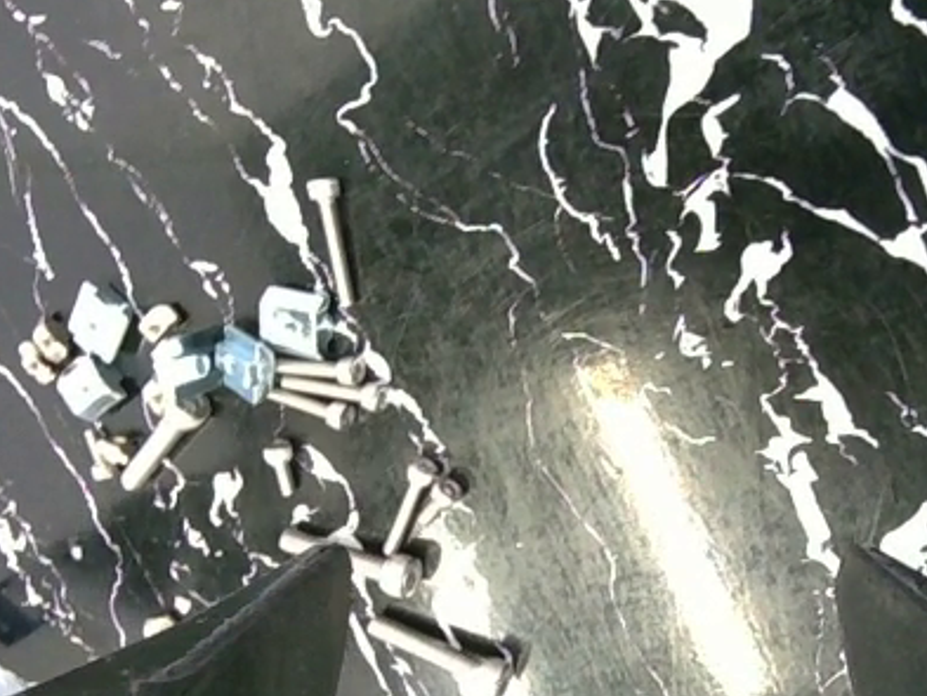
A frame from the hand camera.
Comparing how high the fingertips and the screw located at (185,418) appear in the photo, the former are lower.
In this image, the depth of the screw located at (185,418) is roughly 28.6 centimeters.
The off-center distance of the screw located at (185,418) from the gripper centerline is 12.7 centimeters left.
